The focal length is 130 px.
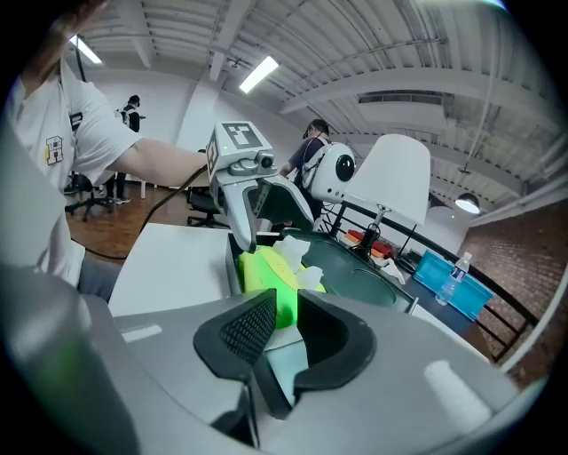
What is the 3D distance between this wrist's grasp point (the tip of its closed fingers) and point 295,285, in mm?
31

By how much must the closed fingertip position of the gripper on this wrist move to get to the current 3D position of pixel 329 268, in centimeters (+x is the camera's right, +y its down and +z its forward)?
(7.4, 1.2, 8.4)

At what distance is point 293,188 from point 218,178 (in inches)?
4.46

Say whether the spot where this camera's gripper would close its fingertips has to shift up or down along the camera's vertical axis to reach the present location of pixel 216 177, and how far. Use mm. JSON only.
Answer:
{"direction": "up", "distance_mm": 116}

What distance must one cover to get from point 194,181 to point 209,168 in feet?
0.267

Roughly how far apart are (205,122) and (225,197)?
3.632 m

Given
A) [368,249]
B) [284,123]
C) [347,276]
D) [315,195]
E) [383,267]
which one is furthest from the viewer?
[284,123]

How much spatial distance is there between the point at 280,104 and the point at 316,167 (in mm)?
3521

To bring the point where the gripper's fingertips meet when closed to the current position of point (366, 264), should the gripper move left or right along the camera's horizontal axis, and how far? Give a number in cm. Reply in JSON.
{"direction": "right", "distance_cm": 16.4}

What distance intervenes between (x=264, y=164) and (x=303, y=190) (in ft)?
2.601

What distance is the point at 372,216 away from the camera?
141.9 centimetres

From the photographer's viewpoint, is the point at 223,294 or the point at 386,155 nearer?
the point at 223,294

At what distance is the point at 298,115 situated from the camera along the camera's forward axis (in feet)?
10.345

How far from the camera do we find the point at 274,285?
12.9 cm

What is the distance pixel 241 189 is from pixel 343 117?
3.816 metres

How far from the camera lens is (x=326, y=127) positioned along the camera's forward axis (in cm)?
97.0

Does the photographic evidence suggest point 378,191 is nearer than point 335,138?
Yes

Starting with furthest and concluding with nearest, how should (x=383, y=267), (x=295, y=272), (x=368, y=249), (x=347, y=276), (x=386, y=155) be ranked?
(x=383, y=267), (x=368, y=249), (x=386, y=155), (x=347, y=276), (x=295, y=272)

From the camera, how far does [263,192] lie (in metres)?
0.214

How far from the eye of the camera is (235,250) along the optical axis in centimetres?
22.0

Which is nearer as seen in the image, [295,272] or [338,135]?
[295,272]

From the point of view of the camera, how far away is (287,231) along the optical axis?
0.272 m

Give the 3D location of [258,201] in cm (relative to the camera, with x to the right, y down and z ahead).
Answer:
(-4.6, -4.2, 22.7)

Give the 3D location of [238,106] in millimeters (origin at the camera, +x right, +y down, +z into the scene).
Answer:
(-1147, -2920, 2537)

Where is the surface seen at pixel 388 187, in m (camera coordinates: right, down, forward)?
(0.205, -0.077, 0.223)

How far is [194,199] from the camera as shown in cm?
135.8

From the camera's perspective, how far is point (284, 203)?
0.219m
